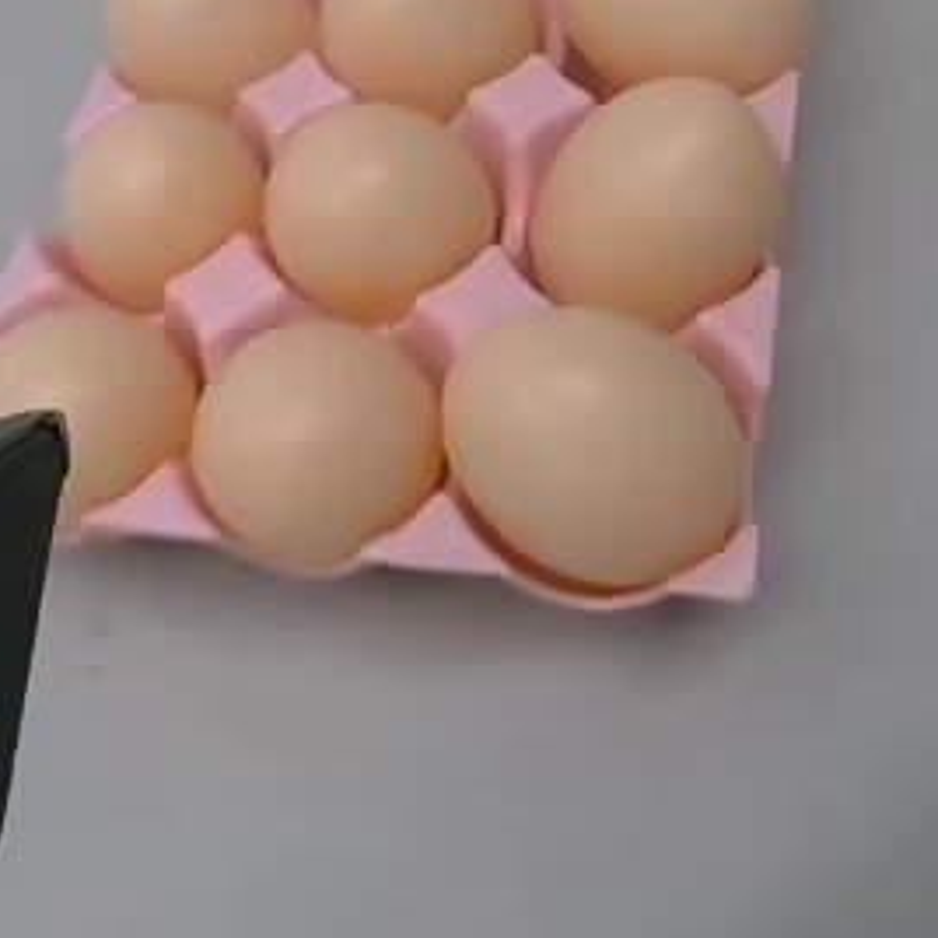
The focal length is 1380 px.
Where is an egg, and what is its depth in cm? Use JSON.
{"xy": [593, 446], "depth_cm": 19.0}
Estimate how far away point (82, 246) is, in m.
0.239
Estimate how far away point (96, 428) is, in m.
0.208
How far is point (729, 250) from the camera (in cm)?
21.6
